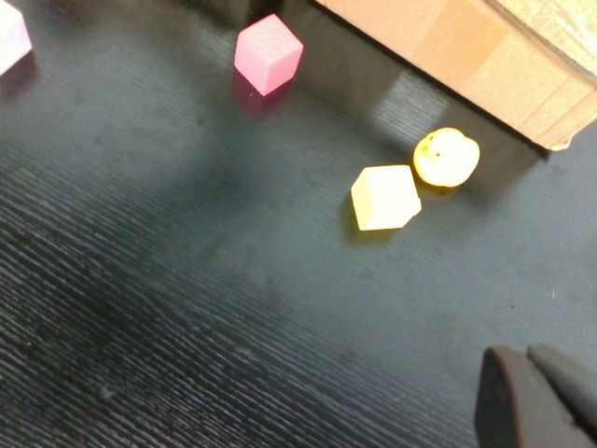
880 mm: is the yellow block seen at [384, 196] farther than that from the camera?
No.
At what distance from the camera does the toy duck seen at [447, 155] appear? [mm] Reply in plain English.
The toy duck seen at [447, 155] is at a depth of 438 mm.
Depth to the surface at [189, 226], please. [mm] Reply in plain English.
From the look of it, the surface at [189, 226] is 402 mm from the camera.
